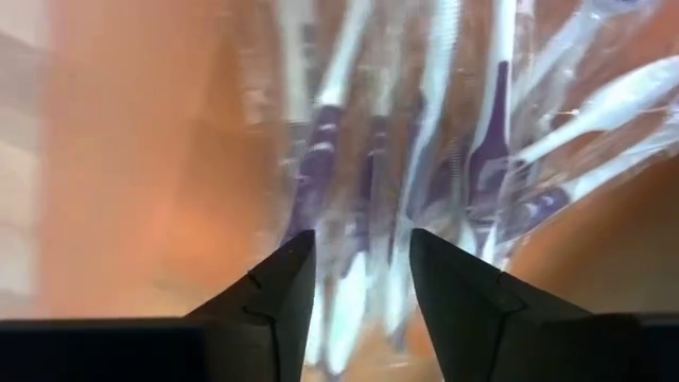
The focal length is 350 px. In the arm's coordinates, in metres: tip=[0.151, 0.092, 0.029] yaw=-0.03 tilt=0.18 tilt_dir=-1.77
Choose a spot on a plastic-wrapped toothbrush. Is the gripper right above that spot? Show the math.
Plastic-wrapped toothbrush: at (489, 154)
Spot straight below the gripper: (367, 196)
Error right in the picture ≈ 0.042 m
Error up in the picture ≈ 0.019 m
Picture right, in the arm's axes = (cos(yaw), sin(yaw)) = (cos(-0.03), sin(-0.03)) = (1.000, -0.030)
Picture up, in the arm's axes = (-sin(yaw), cos(yaw)) = (0.030, 1.000)
Move = error right × picture right + error up × picture up = 0.042 × (1.000, -0.030) + 0.019 × (0.030, 1.000) = (0.043, 0.018) m
Goal = tip + move = (0.151, 0.092) + (0.043, 0.018) = (0.194, 0.110) m
Length of the move = √(0.043² + 0.018²) = 0.047 m
Lined up (within 0.02 m)? 0.047 ≥ 0.02, so no
